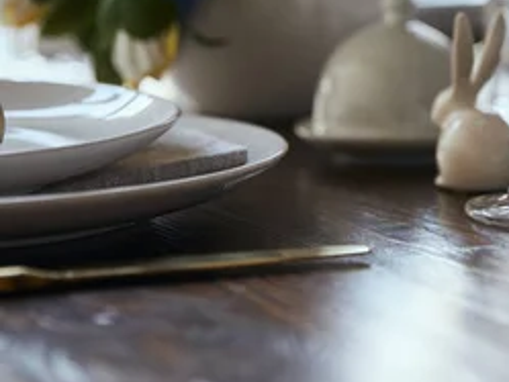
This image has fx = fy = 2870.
Prompt: distance from camera to the white rabbit figurine at (471, 127)? Measure in feet.
Response: 4 ft

Prompt: Report the depth value at the white napkin. Measure in feet.
Response: 4 ft

Prompt: Would the white rabbit figurine at (471, 127) make it through a 0.2 ft-wide passage?
Response: Yes

